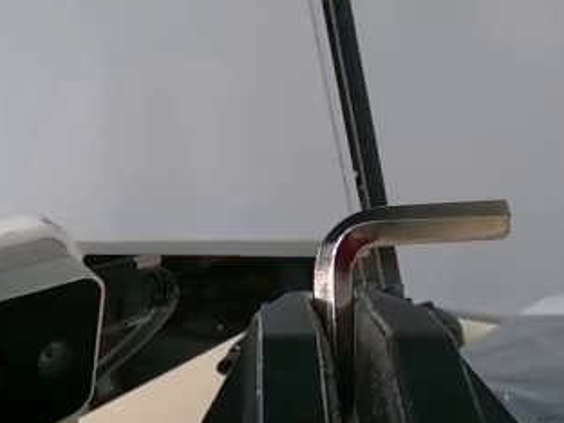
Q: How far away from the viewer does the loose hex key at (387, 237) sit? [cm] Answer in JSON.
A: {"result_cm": 9.9}
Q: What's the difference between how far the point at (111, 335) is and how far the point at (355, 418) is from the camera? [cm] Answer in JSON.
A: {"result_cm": 9.5}
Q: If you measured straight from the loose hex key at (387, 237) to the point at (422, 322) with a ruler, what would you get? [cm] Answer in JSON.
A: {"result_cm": 2.1}
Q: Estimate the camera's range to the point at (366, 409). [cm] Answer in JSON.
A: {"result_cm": 8.2}
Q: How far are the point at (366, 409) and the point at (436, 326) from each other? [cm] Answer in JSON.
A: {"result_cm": 1.3}
